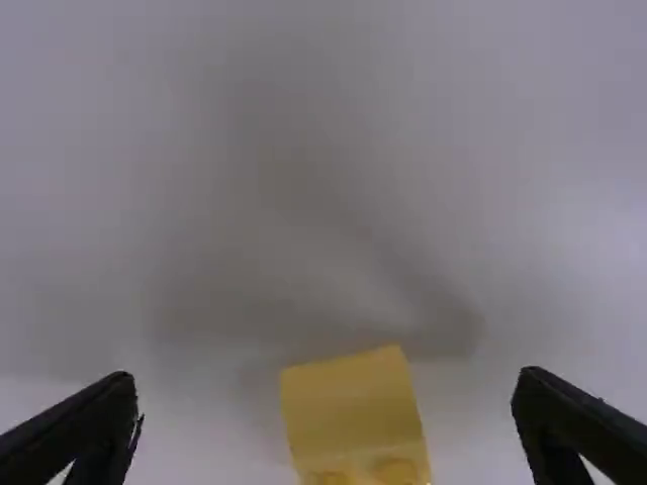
Question: how much do we shift the wrist sideways to center the fingers on the yellow block
In cm, please.
Answer: right by 0.6

